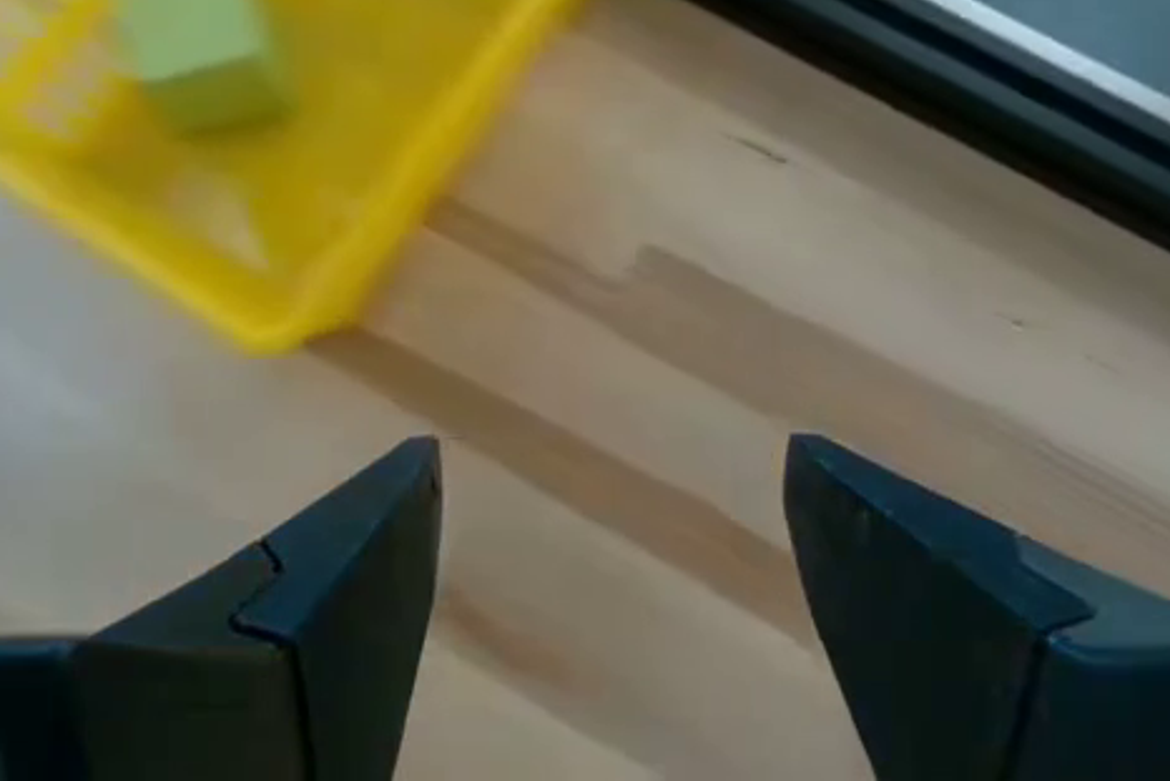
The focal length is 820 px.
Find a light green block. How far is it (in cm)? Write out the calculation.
Position in the image: (192, 18)
Edge pixels: (126, 66), (270, 30)
Span in pixels = √((270 - 126)² + (66 - 30)²) = 148 px
True span ≈ 3.5 cm
Distance from the camera = focal length · true span / span in pixels = 820 · 3.5 / 148 = 19.4 cm
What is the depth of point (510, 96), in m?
0.23
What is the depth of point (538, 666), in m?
0.20
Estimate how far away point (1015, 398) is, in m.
0.22
